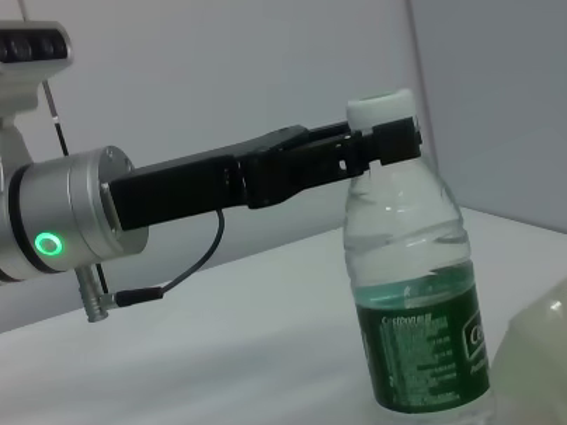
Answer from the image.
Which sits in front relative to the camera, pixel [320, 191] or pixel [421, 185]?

The closer one is pixel [421, 185].

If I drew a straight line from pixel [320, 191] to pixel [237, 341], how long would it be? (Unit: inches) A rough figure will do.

Around 11 inches, point to point.

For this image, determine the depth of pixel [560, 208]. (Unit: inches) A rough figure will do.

Roughly 28 inches.

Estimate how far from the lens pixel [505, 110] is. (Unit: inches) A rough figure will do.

I'd estimate 29 inches.

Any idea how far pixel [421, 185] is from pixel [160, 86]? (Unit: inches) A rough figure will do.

Around 18 inches, point to point.

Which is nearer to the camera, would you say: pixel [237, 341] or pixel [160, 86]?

That's pixel [237, 341].

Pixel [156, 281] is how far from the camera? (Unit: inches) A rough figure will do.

It's about 33 inches away.

